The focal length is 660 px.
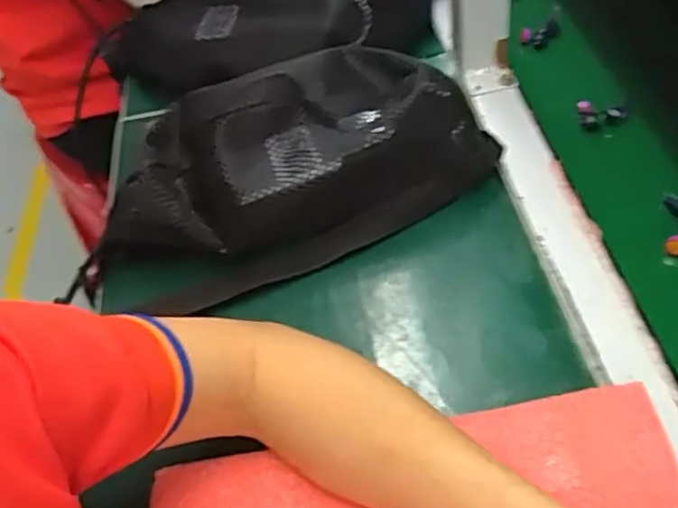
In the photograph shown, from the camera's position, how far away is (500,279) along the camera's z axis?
42.1 centimetres

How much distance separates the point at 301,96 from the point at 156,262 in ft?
0.509

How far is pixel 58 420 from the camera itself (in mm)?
257

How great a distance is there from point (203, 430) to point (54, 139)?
0.709 meters

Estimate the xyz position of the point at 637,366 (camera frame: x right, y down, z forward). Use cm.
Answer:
(17.2, 6.5, 35.9)

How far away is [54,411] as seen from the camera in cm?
25.6

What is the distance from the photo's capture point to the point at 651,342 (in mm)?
369

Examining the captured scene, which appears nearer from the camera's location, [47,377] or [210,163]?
[47,377]

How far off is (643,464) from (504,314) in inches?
4.84

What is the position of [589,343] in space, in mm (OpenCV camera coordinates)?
(149, 53, 375)

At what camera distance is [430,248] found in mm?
449

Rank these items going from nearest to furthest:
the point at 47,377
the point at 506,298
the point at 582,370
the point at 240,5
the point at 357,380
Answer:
the point at 47,377 → the point at 357,380 → the point at 582,370 → the point at 506,298 → the point at 240,5

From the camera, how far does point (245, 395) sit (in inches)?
12.83

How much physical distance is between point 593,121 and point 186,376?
37.1 cm

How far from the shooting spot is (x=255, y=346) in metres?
0.333

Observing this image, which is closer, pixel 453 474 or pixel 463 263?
pixel 453 474

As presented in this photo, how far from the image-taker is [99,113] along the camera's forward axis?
88.8 centimetres

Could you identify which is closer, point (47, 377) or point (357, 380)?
point (47, 377)

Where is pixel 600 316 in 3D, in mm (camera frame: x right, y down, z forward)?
(161, 38, 387)

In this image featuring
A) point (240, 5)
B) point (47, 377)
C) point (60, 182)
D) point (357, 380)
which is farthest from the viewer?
point (60, 182)

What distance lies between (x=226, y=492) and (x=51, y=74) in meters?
0.680

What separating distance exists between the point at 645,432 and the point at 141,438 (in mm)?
243

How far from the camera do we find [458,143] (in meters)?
0.459
